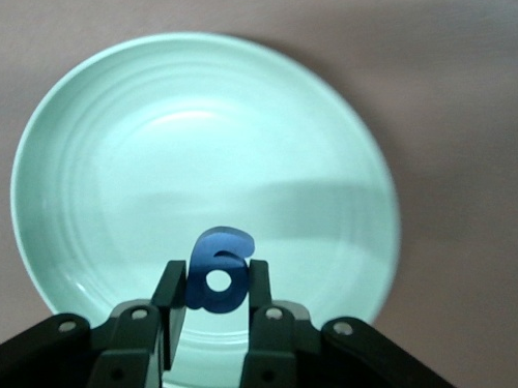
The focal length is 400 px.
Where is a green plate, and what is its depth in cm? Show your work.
Pixel: (177, 135)
Edges: (12, 178), (391, 180)
Size in pixels = sqrt((391 - 12)^2 + (180 - 178)^2) = 379 px
Physical size: about 18.9 cm
Depth = focal length * physical size / size in pixels = 400 * 18.9 / 379 = 19.9 cm
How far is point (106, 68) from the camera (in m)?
0.195
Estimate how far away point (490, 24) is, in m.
0.184
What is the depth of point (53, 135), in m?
0.210
